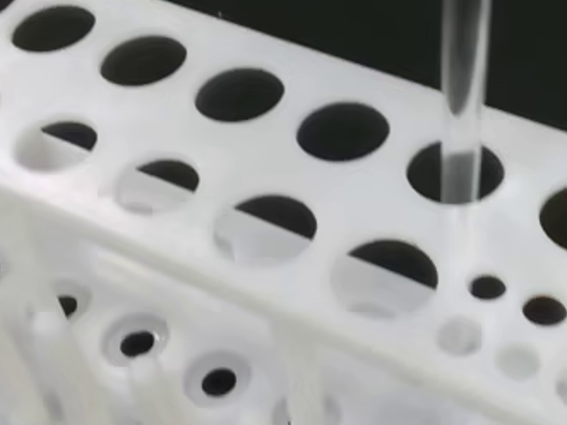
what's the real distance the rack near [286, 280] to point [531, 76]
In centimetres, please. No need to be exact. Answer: Roughly 19 centimeters.
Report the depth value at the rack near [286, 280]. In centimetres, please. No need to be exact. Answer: Its depth is about 21 centimeters.
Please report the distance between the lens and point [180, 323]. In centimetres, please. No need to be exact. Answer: 31 centimeters.
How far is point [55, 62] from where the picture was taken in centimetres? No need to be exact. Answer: Around 26 centimeters.
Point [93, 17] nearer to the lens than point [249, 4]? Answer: yes
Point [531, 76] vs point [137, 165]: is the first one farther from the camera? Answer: yes
